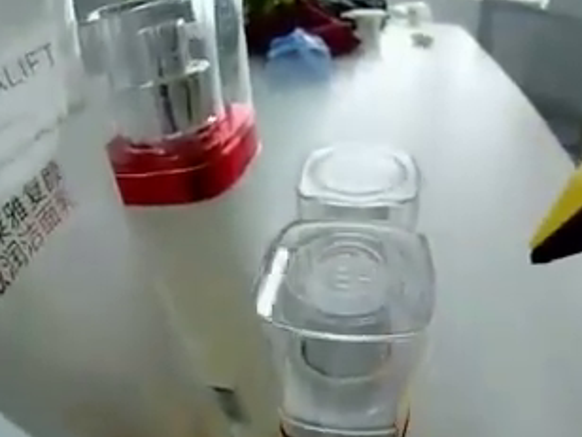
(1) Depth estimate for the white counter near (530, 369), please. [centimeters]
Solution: 16.6 centimeters
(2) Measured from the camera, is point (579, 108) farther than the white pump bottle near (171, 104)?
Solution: Yep
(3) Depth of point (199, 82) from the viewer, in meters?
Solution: 0.089 meters
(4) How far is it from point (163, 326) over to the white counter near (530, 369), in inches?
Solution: 7.0 inches
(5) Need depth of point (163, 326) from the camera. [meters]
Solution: 0.085 meters
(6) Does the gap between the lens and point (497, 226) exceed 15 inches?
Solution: Nope
